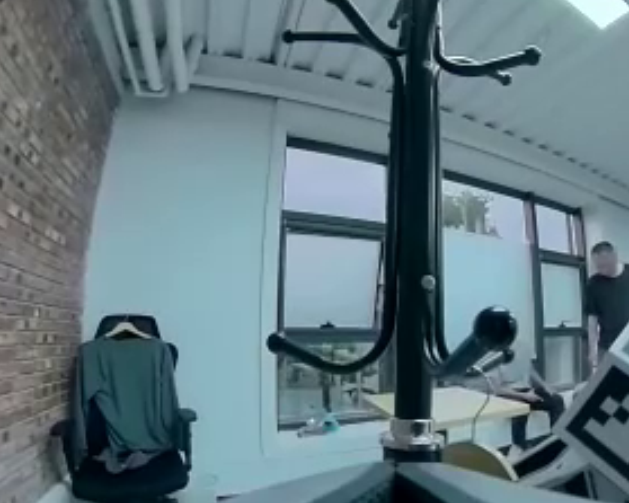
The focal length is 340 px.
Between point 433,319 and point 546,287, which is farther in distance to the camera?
point 546,287

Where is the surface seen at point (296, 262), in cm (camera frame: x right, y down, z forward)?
(-13.5, 8.1, 254.6)

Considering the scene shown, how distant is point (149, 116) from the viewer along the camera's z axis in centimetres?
219.4

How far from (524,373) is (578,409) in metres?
3.081

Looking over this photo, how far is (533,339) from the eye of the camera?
2.890 metres

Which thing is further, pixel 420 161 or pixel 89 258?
pixel 89 258

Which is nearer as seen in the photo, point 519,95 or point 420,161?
point 420,161

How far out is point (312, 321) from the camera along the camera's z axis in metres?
2.496

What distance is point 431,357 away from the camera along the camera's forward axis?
247mm

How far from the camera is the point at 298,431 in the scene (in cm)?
220.1

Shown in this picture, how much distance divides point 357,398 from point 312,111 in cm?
222.1

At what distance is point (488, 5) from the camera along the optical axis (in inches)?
66.48

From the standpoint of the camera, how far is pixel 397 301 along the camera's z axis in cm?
27.4

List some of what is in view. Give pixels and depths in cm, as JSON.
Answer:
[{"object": "coat rack", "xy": [411, 186], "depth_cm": 30.2}]

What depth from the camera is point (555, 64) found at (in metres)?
1.958

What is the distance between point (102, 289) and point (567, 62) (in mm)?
3361

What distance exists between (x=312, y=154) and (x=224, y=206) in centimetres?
90.4

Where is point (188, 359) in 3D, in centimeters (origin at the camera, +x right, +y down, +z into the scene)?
(-76.6, 61.8, 196.0)
